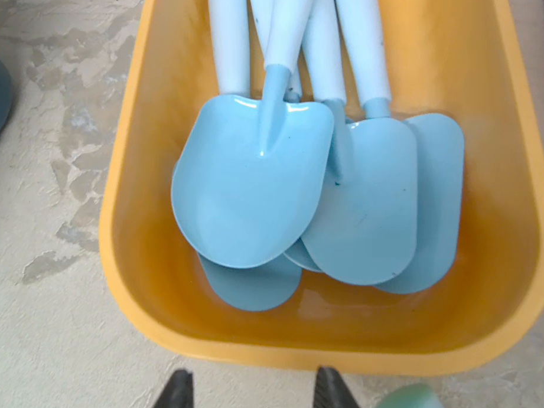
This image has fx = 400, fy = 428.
[request] Depth reading at pixel [341, 224]?
A. 5.8 centimeters
B. 18.2 centimeters
C. 10.3 centimeters
[reply] B
[request] What's the difference between how far pixel [203, 368] is and how far pixel [400, 242] is from the camera?
A. 0.8 centimeters
B. 1.6 centimeters
C. 3.2 centimeters
D. 6.4 centimeters
[reply] C
[request] What is the depth value of pixel [142, 284]?
A. 15.9 centimeters
B. 8.0 centimeters
C. 2.0 centimeters
D. 4.0 centimeters
[reply] A
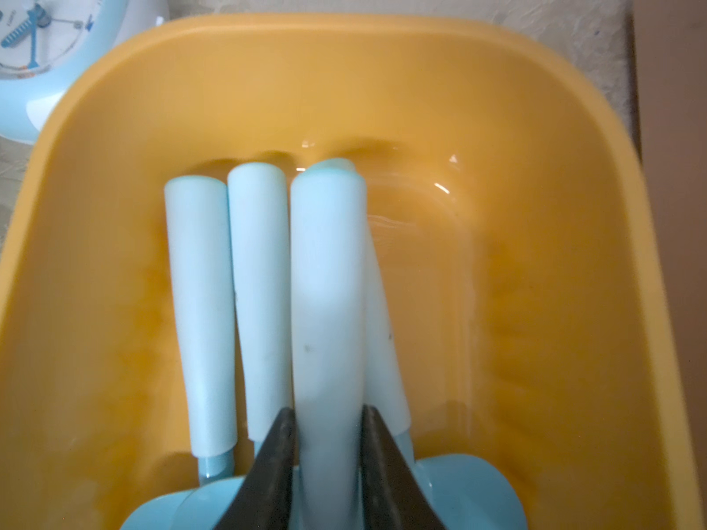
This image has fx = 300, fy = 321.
[request] Depth reading at pixel [315, 137]?
A. 13.0 centimeters
B. 19.2 centimeters
C. 28.4 centimeters
D. 41.9 centimeters
[reply] A
[request] What is the depth value of pixel [144, 509]?
A. 48.4 centimeters
B. 22.2 centimeters
C. 10.1 centimeters
[reply] C
